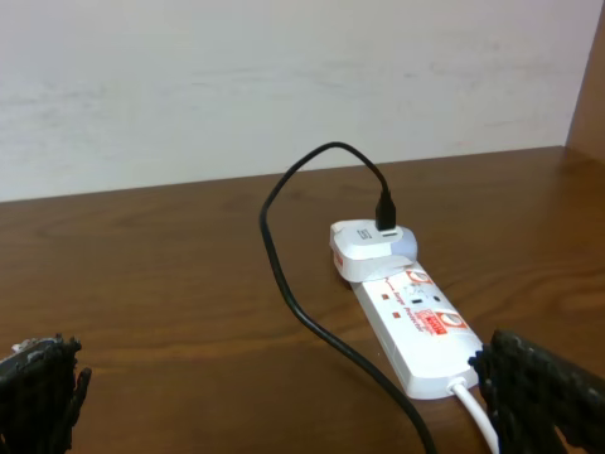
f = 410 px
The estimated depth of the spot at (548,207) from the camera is 538 millimeters.
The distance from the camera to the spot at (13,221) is 524 millimeters.
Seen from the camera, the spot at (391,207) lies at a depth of 375 millimeters.
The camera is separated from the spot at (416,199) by 560 millimeters.
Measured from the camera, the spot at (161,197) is 577 millimeters away.
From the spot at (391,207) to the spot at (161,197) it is 348 millimeters.
